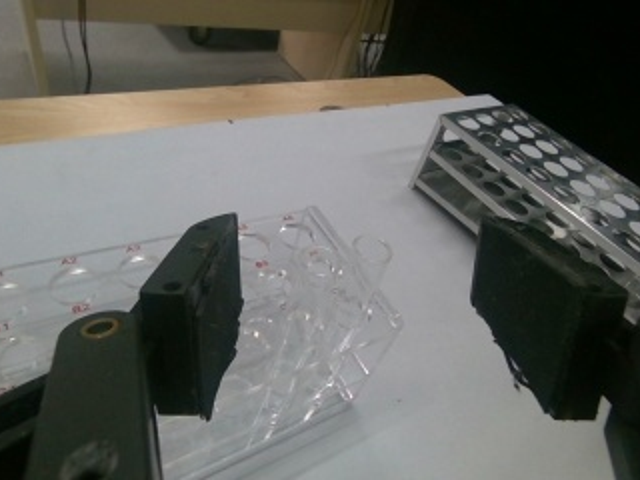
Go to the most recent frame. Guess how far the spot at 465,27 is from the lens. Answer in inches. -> 48.8
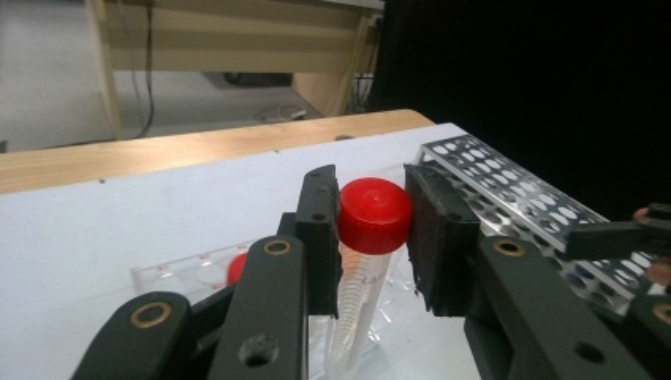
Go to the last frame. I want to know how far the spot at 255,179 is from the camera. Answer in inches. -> 15.8
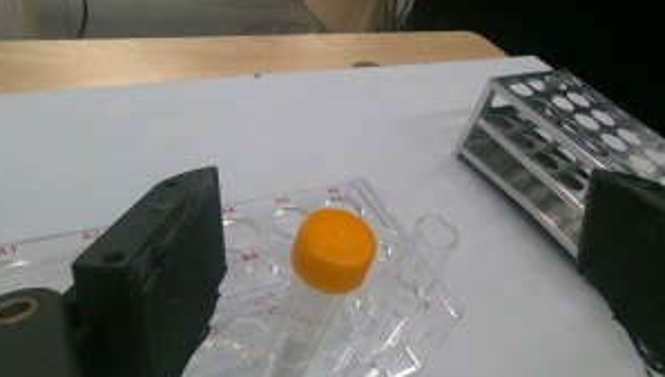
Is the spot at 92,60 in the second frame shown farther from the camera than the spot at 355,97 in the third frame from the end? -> yes
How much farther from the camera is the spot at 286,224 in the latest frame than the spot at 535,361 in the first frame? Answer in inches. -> 4.5
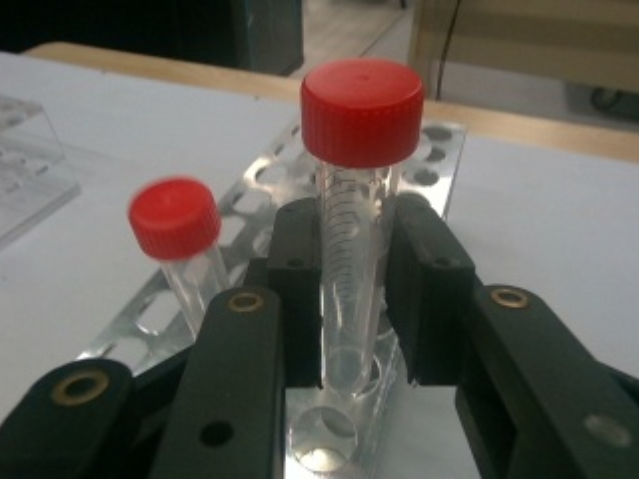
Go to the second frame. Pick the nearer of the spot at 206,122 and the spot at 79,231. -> spot at 79,231
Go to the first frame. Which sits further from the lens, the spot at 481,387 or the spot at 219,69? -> spot at 219,69
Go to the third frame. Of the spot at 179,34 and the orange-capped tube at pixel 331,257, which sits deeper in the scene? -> spot at 179,34
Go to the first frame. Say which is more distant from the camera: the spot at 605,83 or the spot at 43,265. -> spot at 605,83
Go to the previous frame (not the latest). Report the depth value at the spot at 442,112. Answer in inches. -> 17.4
